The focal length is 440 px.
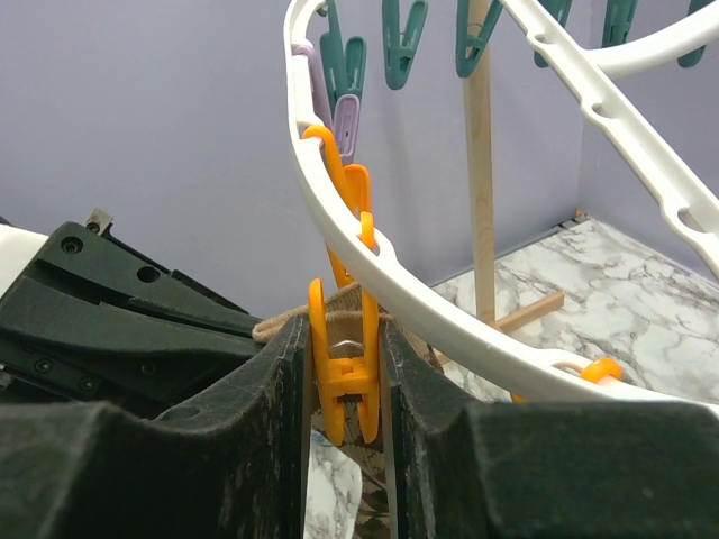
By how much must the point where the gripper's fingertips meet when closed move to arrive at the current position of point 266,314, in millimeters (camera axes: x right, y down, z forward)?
(-158, 52, 601)

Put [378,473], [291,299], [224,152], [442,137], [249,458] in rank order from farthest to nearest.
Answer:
[291,299]
[442,137]
[224,152]
[378,473]
[249,458]

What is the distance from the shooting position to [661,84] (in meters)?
0.622

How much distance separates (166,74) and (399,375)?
54.1cm

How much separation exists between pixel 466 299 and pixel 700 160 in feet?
1.268

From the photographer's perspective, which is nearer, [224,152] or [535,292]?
[224,152]

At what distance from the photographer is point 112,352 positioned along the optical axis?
168 millimetres

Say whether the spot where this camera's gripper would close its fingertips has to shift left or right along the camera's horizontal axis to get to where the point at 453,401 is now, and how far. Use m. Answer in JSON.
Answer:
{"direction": "right", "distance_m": 0.022}

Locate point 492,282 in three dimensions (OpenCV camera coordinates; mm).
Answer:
(174, 13, 591)

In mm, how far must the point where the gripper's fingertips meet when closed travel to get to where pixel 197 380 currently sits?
78

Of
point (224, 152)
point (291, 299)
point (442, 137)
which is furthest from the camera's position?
point (291, 299)

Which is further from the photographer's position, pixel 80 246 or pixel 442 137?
pixel 442 137

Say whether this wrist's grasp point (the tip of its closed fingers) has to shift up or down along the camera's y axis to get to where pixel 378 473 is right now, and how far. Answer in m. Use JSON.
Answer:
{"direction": "down", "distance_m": 0.062}

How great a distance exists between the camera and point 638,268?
70.8cm

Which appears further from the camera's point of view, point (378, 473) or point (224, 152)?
point (224, 152)

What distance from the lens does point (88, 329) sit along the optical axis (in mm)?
169

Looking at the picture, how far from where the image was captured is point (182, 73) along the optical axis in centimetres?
51.4

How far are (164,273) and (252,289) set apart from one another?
0.521 m

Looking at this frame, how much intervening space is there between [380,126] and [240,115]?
197mm

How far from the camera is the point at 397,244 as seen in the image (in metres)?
0.766

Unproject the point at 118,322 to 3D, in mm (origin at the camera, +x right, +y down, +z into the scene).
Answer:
(-97, 20, 173)

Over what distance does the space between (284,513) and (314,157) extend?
10.1 cm

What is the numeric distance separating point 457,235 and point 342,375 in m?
0.697

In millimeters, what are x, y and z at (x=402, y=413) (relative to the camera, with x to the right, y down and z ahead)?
(6, 23, 72)

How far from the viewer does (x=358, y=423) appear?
0.154 meters

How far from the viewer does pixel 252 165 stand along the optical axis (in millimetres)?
604

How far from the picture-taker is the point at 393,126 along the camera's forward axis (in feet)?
2.121
